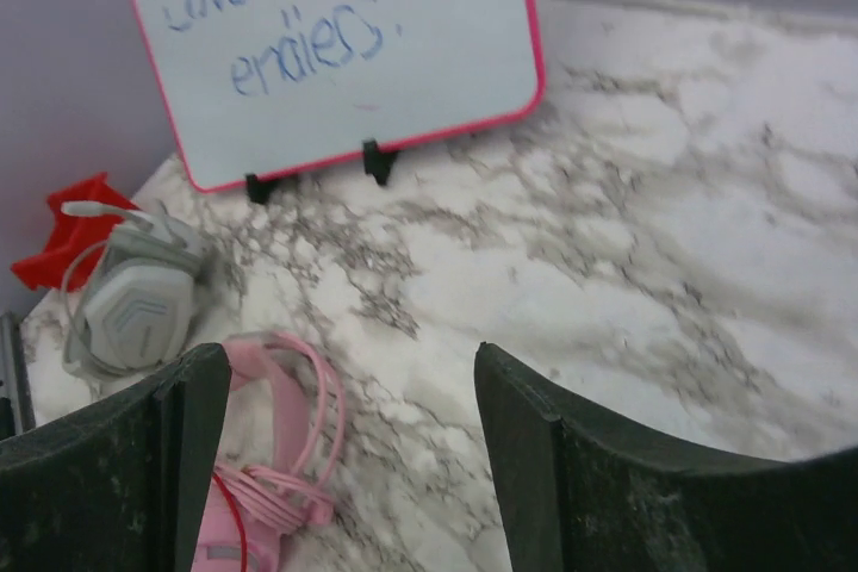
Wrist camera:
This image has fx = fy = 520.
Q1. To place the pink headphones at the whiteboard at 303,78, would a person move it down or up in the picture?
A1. Up

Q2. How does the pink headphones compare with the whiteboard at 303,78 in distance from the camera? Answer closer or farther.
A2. Closer

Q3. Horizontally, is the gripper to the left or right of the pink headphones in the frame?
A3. Right

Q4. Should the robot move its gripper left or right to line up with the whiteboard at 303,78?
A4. Left

